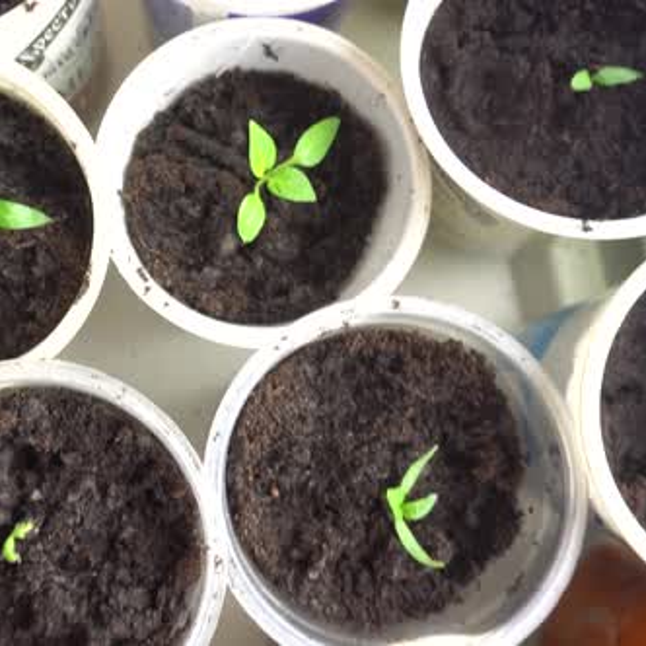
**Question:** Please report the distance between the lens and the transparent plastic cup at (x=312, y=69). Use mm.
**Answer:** 248mm

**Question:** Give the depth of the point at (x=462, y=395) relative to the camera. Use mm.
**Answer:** 233mm

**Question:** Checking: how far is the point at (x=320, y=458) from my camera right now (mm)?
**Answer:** 231mm

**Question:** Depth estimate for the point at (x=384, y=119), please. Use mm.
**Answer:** 243mm

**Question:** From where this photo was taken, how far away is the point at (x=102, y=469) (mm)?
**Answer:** 218mm

